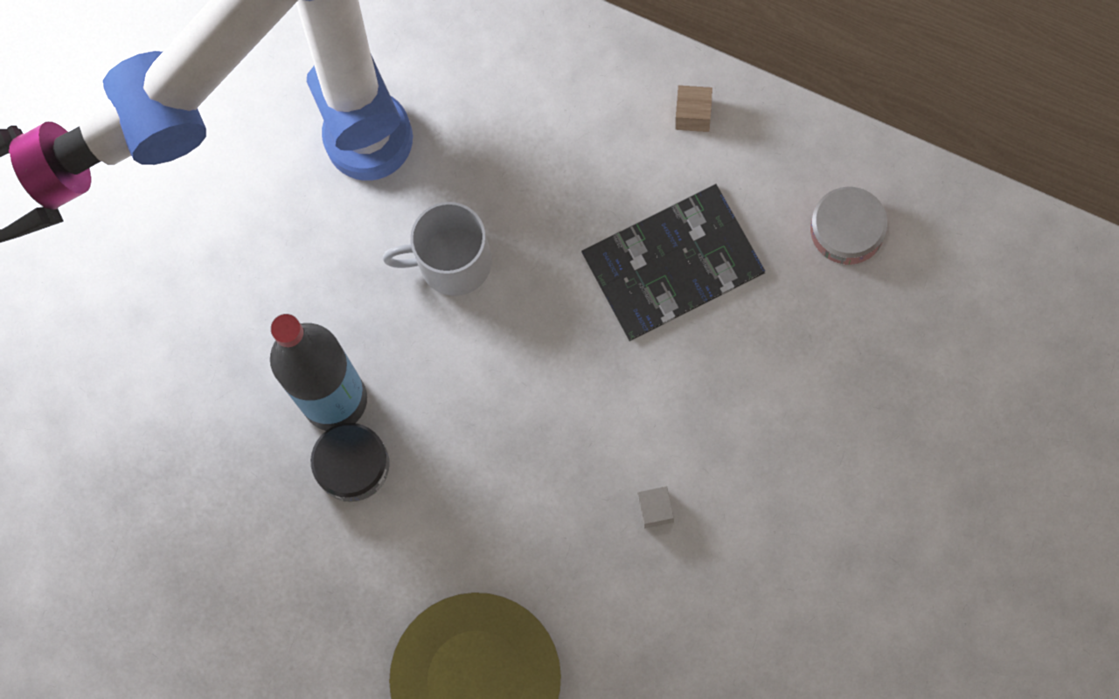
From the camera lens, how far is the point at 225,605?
2.21m

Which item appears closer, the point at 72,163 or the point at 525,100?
the point at 72,163

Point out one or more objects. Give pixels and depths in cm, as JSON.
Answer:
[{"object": "bottle", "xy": [316, 372], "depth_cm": 205.4}]

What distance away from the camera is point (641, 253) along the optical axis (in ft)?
7.48

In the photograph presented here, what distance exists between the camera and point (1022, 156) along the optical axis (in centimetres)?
293.3

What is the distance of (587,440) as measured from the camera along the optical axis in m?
2.24

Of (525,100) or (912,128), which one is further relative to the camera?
(912,128)

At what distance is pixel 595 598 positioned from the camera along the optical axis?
218.9cm

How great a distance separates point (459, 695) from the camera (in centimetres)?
216.5

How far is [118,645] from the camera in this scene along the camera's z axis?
220.3 cm

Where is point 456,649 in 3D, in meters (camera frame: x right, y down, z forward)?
(-0.113, 0.329, 2.179)

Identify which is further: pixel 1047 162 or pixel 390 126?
pixel 1047 162

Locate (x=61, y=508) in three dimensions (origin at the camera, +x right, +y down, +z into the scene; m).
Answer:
(-0.563, 0.179, 2.247)

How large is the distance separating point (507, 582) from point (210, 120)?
0.66m

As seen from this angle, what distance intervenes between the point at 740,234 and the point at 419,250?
36.9 centimetres

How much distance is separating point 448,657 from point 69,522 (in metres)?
0.46

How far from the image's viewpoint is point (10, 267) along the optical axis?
2.33 m

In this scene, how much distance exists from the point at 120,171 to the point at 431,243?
384mm
